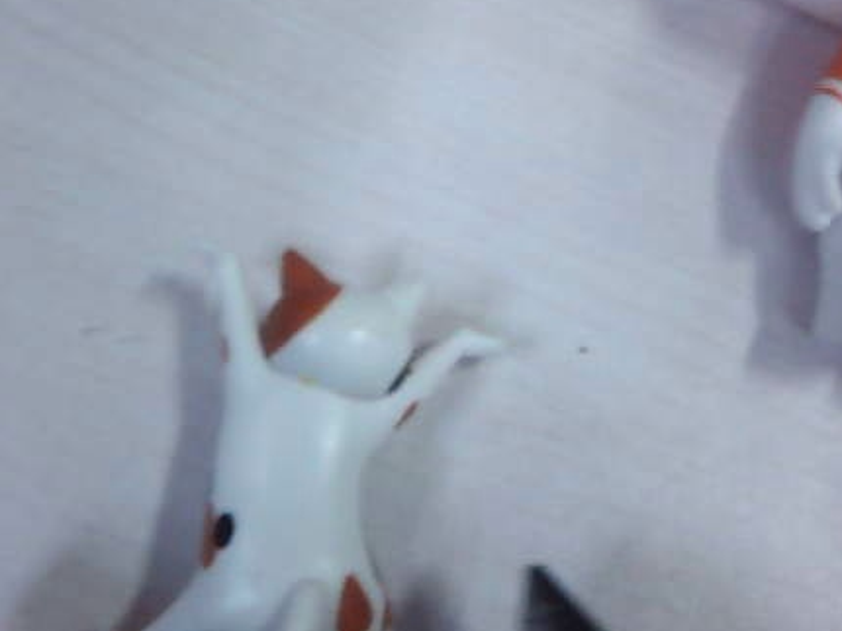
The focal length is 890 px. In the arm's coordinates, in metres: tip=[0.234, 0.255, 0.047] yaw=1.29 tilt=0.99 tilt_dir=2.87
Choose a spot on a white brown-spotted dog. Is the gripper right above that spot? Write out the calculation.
White brown-spotted dog: pixel (298, 492)
Spot straight below the gripper: (233, 586)
Offset right in the image: about 0.007 m
Offset up in the image: about 0.011 m
Image right, in the arm's axes = (cos(yaw), sin(yaw)) = (cos(1.29), sin(1.29)) = (0.277, 0.961)
Image up, in the arm's axes = (-sin(yaw), cos(yaw)) = (-0.961, 0.277)
Move = offset right * image right + offset up * image up = 0.007 * (0.277, 0.961) + 0.011 * (-0.961, 0.277) = (-0.009, 0.010) m
New position = tip + move = (0.234, 0.255) + (-0.009, 0.010) = (0.225, 0.265) m
Length of the move = sqrt((-0.009)^2 + 0.010^2) = 0.013 m
Lined up (within 0.02 m)? 0.013 < 0.02, so yes
